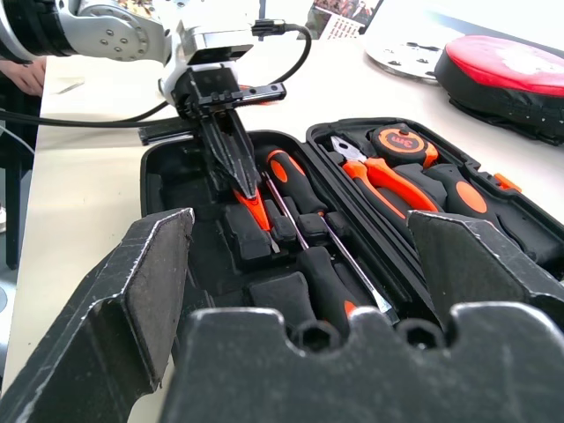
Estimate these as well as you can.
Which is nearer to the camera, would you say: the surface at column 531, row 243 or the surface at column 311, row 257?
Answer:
surface at column 311, row 257
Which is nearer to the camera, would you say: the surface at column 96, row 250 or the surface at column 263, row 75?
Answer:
surface at column 96, row 250
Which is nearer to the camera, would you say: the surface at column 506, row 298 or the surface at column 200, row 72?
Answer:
surface at column 506, row 298
